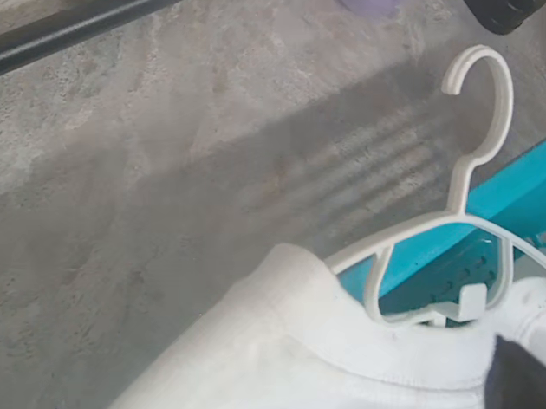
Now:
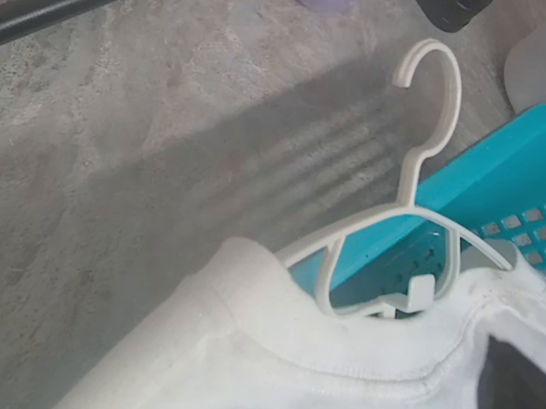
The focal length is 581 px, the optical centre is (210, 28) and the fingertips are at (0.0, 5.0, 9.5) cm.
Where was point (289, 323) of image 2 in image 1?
[338, 329]
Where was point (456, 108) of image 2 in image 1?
[508, 114]
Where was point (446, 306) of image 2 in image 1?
[499, 315]
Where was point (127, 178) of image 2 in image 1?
[176, 182]
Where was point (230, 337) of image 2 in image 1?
[280, 341]
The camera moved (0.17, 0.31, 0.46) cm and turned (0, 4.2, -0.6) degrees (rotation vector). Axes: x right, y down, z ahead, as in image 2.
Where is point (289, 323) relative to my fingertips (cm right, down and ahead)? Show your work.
In image 1: (338, 329)
Lens distortion: small
Without the rotation = (338, 329) rotated by (0, -4.2, 0.6) degrees = (291, 326)
Parallax in y = 326 − 323 = 3 px, too small to triangulate
Depth by eye ≈ 19.4 cm
Right of the camera ≈ 2.6 cm
Down from the camera ≈ 9.2 cm
Offset = (right, down, depth) − fingertips = (2.6, 9.2, 19.4) − (0.0, 5.0, 9.5) = (2.6, 4.2, 9.9) cm
Between the fingers? no
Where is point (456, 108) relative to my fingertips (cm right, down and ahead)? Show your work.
In image 1: (508, 114)
Lens distortion: small
Without the rotation = (508, 114) rotated by (0, -4.2, 0.6) degrees = (455, 114)
Parallax in y = 114 − 108 = 6 px, too small to triangulate
Depth by eye ≈ 24.2 cm
Right of the camera ≈ 10.2 cm
Down from the camera ≈ 3.1 cm
Offset = (right, down, depth) − fingertips = (10.2, 3.1, 24.2) − (0.0, 5.0, 9.5) = (10.2, -1.9, 14.7) cm
Between the fingers? no
